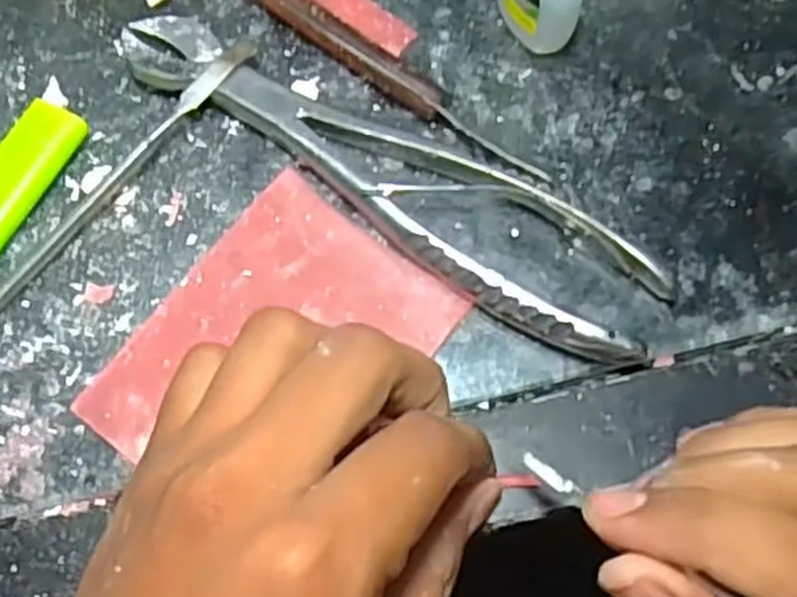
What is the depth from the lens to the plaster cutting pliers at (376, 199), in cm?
26.8
